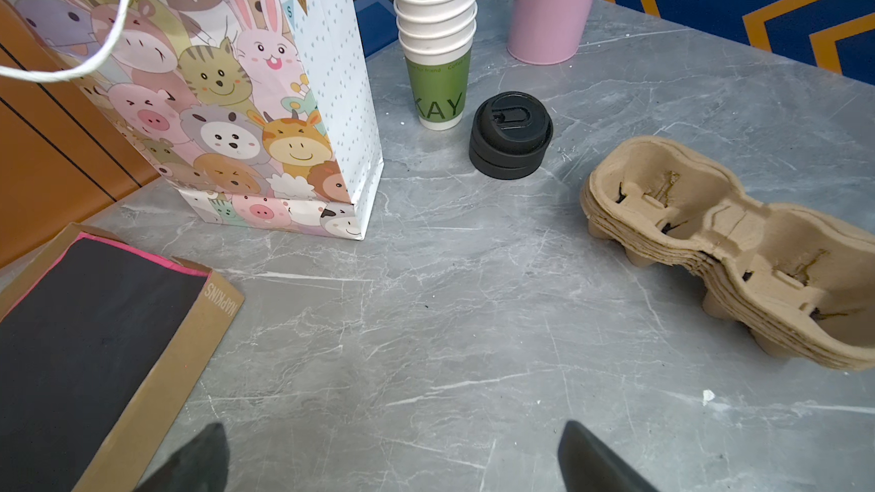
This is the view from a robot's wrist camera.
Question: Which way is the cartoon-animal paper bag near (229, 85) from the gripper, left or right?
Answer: Left.

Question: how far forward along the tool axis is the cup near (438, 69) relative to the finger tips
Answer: ~0.369 m.

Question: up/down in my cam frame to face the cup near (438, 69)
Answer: Up.

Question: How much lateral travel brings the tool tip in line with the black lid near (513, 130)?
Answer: Right 0.129 m.

